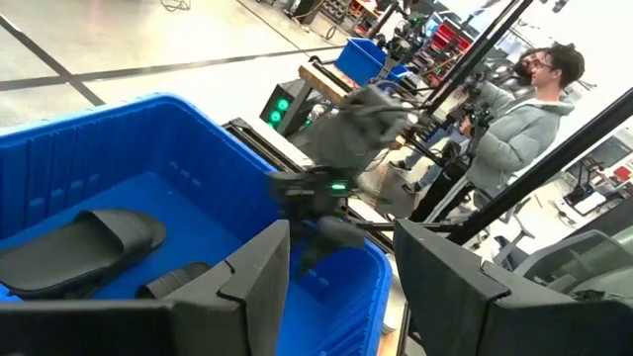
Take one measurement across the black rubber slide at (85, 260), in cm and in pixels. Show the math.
Actual size ≈ 9.6 cm
Opposite edges: (67, 225), (99, 287)
Apparent size = √((99 - 67)² + (287 - 225)²) = 70 px
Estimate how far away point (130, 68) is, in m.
2.40
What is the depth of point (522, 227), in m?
2.48
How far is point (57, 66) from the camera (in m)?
2.03
